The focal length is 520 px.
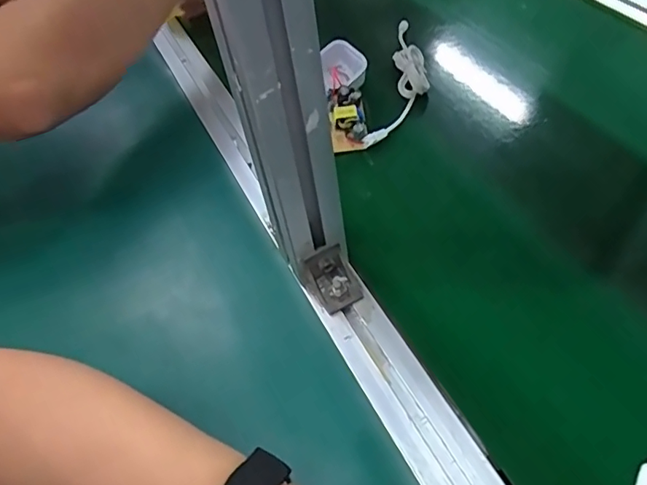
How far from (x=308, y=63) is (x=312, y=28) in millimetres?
18

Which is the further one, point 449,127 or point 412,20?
point 412,20

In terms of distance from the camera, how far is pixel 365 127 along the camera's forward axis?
0.463 meters

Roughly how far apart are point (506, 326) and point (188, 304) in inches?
10.38

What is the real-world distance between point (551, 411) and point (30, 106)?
0.531 m

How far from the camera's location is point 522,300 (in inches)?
17.50

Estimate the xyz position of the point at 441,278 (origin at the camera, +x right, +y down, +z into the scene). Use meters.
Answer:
(0.094, 0.029, 0.418)

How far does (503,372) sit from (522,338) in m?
0.033

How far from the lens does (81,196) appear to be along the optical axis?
460mm

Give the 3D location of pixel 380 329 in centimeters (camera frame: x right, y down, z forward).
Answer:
(3.8, 5.9, 35.2)

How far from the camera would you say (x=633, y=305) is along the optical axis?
453 mm

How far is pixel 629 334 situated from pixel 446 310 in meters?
0.167

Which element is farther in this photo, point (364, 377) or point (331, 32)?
point (331, 32)

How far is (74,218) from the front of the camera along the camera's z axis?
18.07 inches

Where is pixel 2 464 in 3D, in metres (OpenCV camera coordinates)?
(-0.159, 0.110, 0.258)

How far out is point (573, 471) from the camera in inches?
17.59

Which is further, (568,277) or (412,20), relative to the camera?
(412,20)

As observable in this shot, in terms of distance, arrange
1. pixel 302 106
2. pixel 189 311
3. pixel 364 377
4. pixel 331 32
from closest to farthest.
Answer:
1. pixel 302 106
2. pixel 364 377
3. pixel 189 311
4. pixel 331 32

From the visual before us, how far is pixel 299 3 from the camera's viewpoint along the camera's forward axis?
231 millimetres

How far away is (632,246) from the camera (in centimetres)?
45.1

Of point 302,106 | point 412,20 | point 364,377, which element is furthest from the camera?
point 412,20

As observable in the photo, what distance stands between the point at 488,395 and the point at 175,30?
52.7 cm

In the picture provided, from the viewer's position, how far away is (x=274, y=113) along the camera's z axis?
267 millimetres
